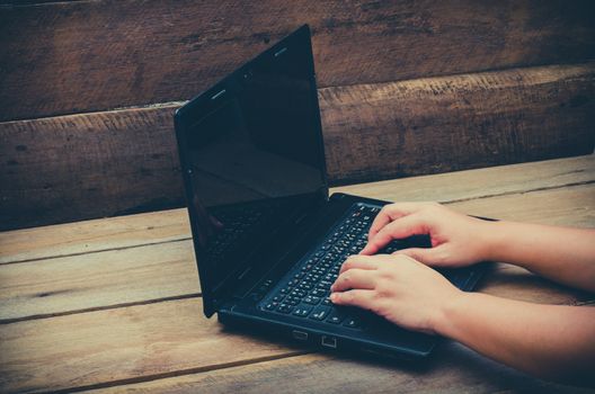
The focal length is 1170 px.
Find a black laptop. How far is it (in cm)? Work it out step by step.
Position in the image: (281, 208)
Edges: (227, 78), (337, 348)
Apparent span = sqrt((337 - 227)^2 + (348 - 78)^2) = 292 px
Physical span ≈ 33.1 cm
Distance = focal length * physical span / apparent span = 1170 * 33.1 / 292 = 132.6 cm
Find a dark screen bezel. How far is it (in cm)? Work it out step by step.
Position in the image: (213, 104)
Edges: (204, 311), (303, 25)
Apparent span = sqrt((303 - 204)^2 + (311 - 25)^2) = 303 px
Physical span ≈ 32.7 cm
Distance = focal length * physical span / apparent span = 1170 * 32.7 / 303 = 126.3 cm
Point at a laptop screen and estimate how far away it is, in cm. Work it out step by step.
Position in the image: (250, 154)
Edges: (207, 289), (298, 30)
Apparent span = sqrt((298 - 207)^2 + (289 - 30)^2) = 275 px
Physical span ≈ 31.4 cm
Distance = focal length * physical span / apparent span = 1170 * 31.4 / 275 = 133.6 cm
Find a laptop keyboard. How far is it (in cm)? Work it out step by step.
Position in the image: (326, 269)
Edges: (272, 312), (418, 238)
Apparent span = sqrt((418 - 272)^2 + (312 - 238)^2) = 164 px
Physical span ≈ 18.5 cm
Distance = focal length * physical span / apparent span = 1170 * 18.5 / 164 = 132.0 cm
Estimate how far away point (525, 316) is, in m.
1.172
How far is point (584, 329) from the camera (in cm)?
113.2
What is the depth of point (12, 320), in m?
1.359
